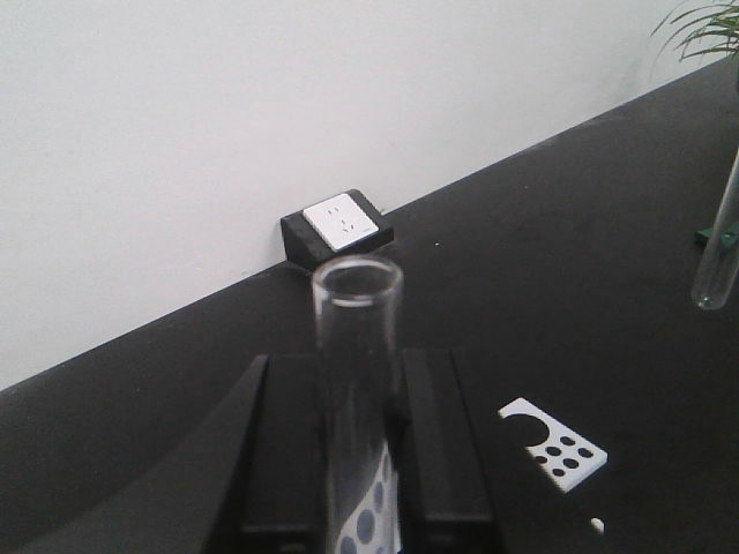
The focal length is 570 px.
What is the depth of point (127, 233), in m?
0.70
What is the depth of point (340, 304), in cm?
9.0
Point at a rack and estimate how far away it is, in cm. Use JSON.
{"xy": [553, 444], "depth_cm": 36.5}
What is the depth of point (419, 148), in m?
0.99
